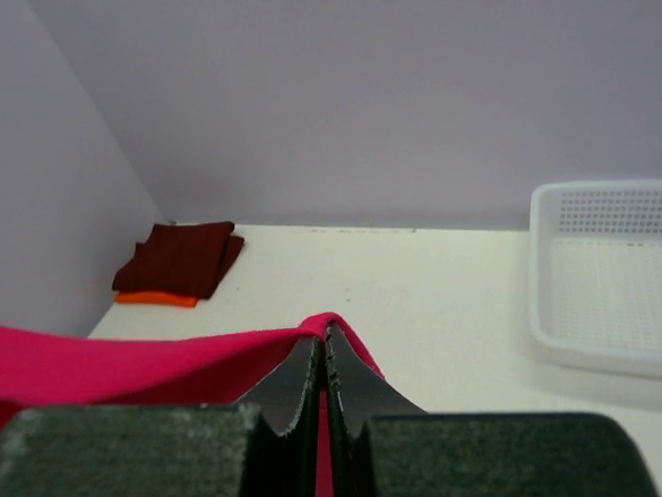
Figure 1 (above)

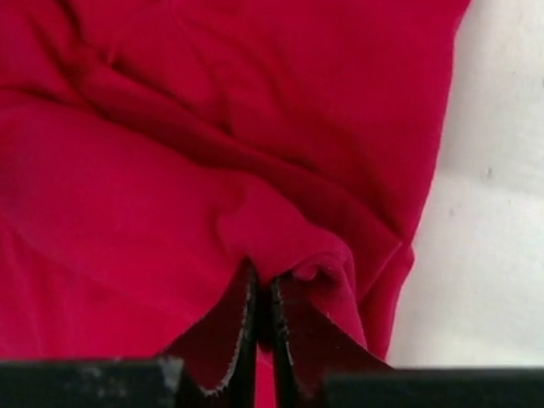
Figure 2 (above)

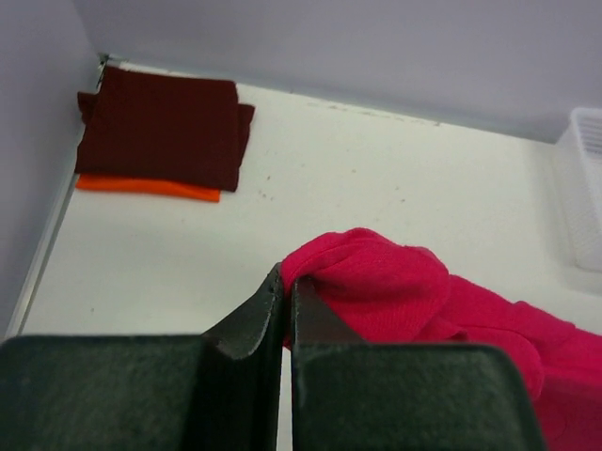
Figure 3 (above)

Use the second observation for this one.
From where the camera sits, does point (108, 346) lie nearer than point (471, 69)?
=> Nope
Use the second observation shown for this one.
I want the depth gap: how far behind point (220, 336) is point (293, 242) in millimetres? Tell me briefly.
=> 58mm.
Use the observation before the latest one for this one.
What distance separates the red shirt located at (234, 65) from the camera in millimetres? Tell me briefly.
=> About 168mm from the camera.
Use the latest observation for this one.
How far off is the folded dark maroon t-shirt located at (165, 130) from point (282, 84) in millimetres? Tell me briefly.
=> approx 268mm
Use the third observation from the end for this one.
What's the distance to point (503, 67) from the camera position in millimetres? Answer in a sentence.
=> Its depth is about 701mm.
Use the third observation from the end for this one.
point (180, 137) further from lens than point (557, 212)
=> Yep
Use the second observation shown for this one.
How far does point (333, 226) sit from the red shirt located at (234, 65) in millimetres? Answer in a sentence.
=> The distance is about 62mm.
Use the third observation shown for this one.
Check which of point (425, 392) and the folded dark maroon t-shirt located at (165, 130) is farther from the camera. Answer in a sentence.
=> The folded dark maroon t-shirt located at (165, 130) lies farther out.
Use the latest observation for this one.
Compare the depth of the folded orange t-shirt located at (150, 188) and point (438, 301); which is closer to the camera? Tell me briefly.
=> Point (438, 301), by the look of it.
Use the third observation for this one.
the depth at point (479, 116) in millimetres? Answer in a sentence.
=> It's roughly 802mm from the lens.
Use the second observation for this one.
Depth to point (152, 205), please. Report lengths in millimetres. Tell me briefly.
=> Depth: 170mm.
